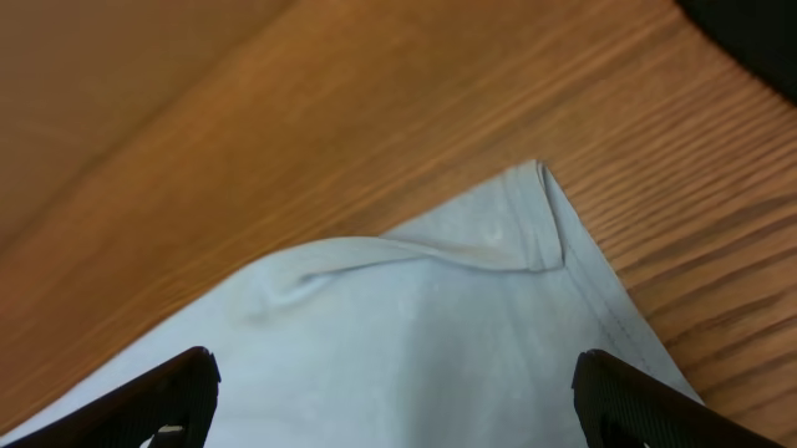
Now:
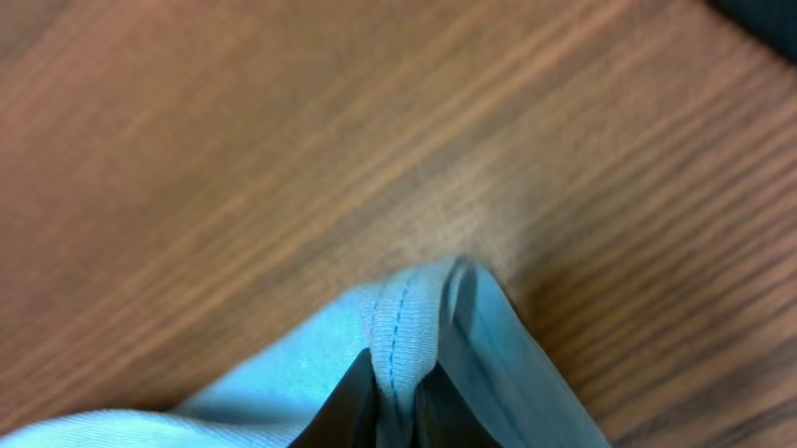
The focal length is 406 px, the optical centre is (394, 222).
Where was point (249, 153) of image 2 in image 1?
[407, 109]
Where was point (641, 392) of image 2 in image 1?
[637, 245]
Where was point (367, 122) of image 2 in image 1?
[485, 93]
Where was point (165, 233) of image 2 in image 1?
[348, 154]
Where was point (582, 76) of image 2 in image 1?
[621, 71]
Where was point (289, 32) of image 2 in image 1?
[437, 36]
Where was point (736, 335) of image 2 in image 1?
[694, 216]
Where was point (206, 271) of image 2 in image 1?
[375, 177]
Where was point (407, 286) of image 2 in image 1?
[505, 184]
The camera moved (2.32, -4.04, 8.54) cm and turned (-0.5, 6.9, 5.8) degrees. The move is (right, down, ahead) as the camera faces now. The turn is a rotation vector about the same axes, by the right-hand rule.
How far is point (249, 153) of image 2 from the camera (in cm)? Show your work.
In image 1: (407, 109)
Lens distortion: small
Corrected for the turn = (407, 109) rotated by (0.5, -6.9, -5.8) degrees = (346, 106)
Parallax in x = 346 - 249 = 97 px
Pixels from centre = 346 - 394 = -48 px
Depth = (focal length × move right - pixels from centre × move ahead) / parallax = (406 × 2.32 - (-48) × 8.54) / 97 = (941.92 - (-409.92)) / 97 = 1351.84 / 97 = 13.9 cm
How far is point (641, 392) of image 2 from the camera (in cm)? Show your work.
In image 1: (637, 245)
Lens distortion: small
Corrected for the turn = (637, 245) rotated by (0.5, -6.9, -5.8) degrees = (576, 219)
Parallax in y = 219 - 392 = -173 px
Pixels from centre = 219 - 222 = -3 px
Depth = (focal length × move down - pixels from centre × move ahead) / parallax = (406 × (-4.04) - (-3) × 8.54) / (-173) = (-1640.24 - (-25.62)) / (-173) = -1614.62 / (-173) = 9.3 cm
